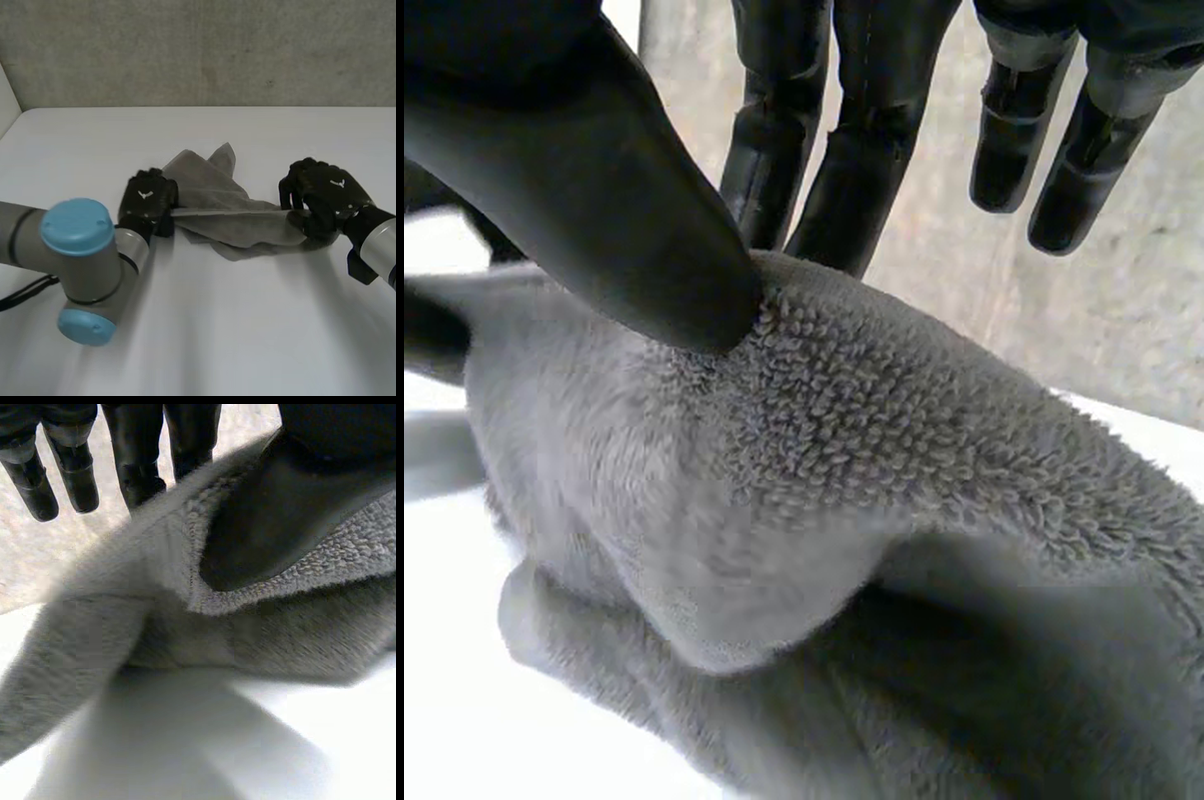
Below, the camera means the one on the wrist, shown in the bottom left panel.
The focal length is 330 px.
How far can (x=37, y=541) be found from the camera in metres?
0.56

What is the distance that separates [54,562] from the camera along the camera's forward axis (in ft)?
1.89

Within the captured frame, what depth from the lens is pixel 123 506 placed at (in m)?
0.62

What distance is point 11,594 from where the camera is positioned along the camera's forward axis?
0.55m

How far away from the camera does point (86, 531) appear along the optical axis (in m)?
0.59

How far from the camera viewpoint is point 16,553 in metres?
0.54

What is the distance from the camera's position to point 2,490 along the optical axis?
52.1 centimetres

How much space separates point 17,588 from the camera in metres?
0.55

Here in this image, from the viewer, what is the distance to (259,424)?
737 millimetres
